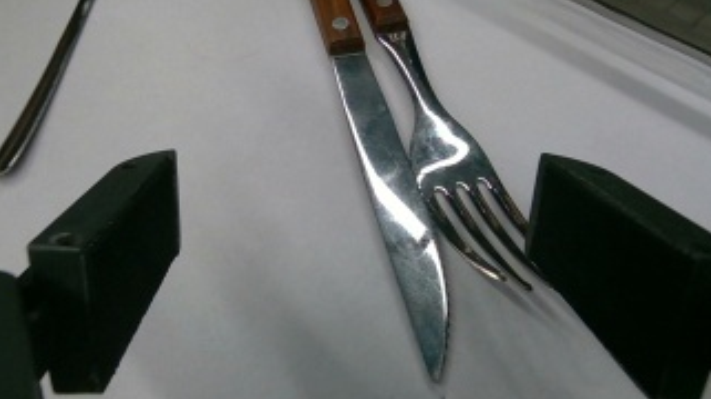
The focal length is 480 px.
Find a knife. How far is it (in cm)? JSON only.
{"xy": [404, 222], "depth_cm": 13.2}
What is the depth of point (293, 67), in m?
0.17
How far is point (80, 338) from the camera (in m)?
0.06
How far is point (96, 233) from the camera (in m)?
0.07
